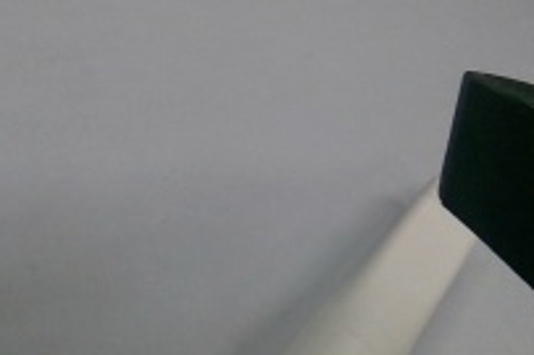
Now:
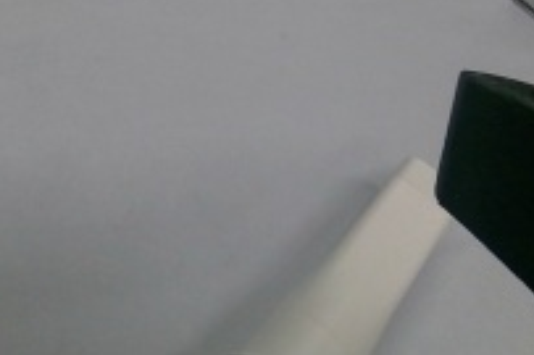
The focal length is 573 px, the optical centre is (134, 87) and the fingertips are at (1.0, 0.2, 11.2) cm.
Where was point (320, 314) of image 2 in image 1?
[353, 325]
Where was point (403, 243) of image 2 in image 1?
[432, 260]
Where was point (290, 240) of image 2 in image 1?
[319, 255]
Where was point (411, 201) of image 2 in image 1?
[437, 218]
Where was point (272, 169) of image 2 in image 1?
[300, 185]
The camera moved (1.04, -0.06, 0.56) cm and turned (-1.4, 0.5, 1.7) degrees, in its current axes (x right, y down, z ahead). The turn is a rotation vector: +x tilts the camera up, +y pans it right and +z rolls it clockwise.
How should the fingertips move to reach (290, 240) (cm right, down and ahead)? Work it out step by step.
In image 1: (319, 255)
Lens distortion: small
With the camera's turn undone = (319, 255) rotated by (1.4, -0.5, -1.7) degrees = (317, 234)
Shift in x = 317 - 290 = 27 px
Pixels from centre = 317 - 134 = 183 px
Depth = (focal length * move right - pixels from centre * move ahead) / shift = (573 * 1.04 - 183 * 0.56) / 27 = (595.92 - 102.48) / 27 = 493.44 / 27 = 18.3 cm
Right of the camera = (x - centre x) * depth / focal length = (290 - 134) * 18.3 / 573 = 5.0 cm
Down from the camera = (y - centre y) * depth / focal length = (240 - 87) * 18.3 / 573 = 4.9 cm
Offset = (right, down, depth) - fingertips = (5.0, 4.9, 18.3) - (1.0, 0.2, 11.2) = (4.0, 4.7, 7.1) cm
Would the fingertips close on that exact spot? no
